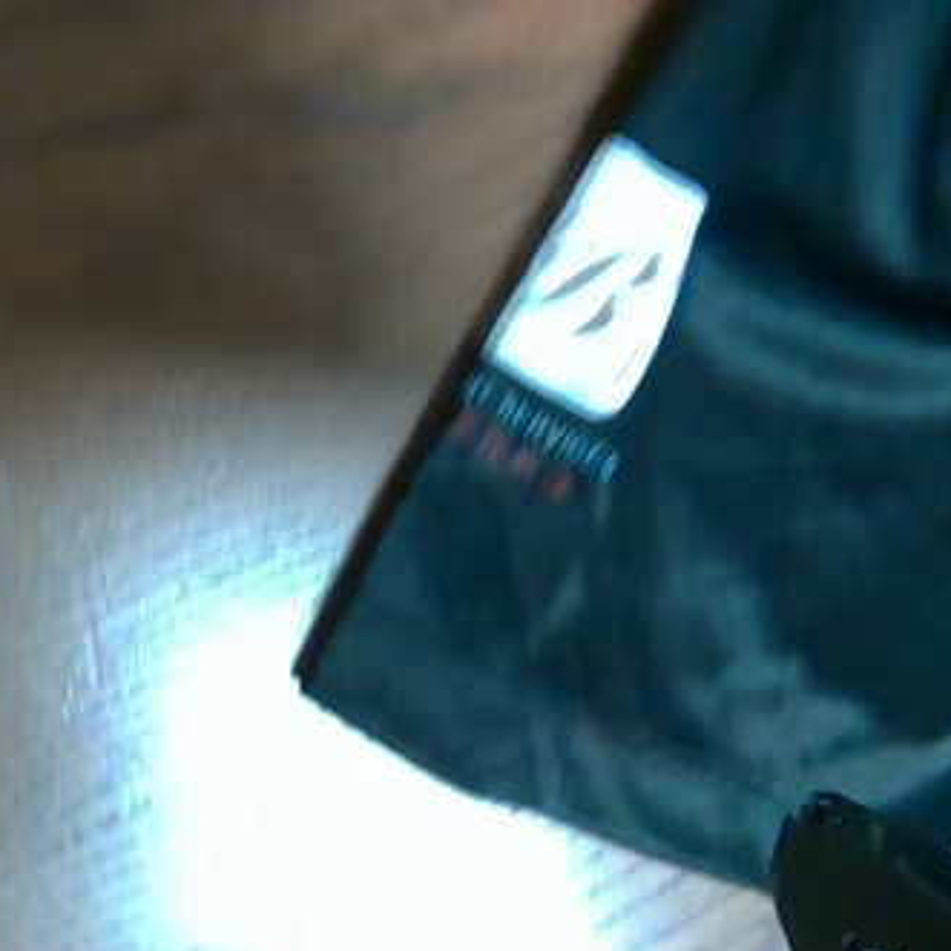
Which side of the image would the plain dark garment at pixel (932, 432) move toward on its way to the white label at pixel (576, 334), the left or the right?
left
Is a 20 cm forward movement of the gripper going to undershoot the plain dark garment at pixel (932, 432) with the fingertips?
nope
